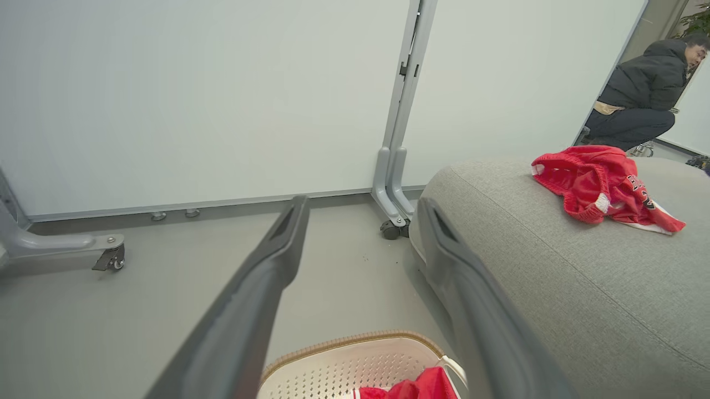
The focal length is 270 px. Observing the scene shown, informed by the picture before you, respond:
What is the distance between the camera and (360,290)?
68.0 cm

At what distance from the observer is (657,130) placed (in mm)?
1687

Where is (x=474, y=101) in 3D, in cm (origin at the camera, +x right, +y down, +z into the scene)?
(40.5, -30.4, 92.3)

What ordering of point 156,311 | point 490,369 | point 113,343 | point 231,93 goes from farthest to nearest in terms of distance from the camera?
1. point 231,93
2. point 156,311
3. point 113,343
4. point 490,369

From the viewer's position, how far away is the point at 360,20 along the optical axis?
0.674 meters

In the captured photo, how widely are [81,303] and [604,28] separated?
5.807 ft

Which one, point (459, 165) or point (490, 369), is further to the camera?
point (459, 165)

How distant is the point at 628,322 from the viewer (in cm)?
30.8

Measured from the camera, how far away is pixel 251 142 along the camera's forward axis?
73.2cm

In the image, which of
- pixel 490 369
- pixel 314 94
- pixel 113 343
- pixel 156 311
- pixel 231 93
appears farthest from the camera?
pixel 314 94

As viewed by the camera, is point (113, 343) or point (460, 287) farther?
point (113, 343)

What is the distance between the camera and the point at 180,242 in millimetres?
729

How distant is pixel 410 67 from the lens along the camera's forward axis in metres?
0.783

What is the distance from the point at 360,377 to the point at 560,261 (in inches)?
14.42

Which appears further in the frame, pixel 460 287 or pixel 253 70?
pixel 253 70

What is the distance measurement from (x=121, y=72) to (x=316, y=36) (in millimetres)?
431

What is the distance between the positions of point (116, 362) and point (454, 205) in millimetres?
702

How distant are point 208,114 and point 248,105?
0.320 feet

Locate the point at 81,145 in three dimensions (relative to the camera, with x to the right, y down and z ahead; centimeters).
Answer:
(-62.0, -10.2, 58.6)

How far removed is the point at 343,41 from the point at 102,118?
582 millimetres

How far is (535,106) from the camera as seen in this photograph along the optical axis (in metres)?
1.031

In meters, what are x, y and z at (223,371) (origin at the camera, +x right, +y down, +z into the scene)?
(-0.026, 0.036, 0.052)

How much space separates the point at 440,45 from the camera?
77.8cm
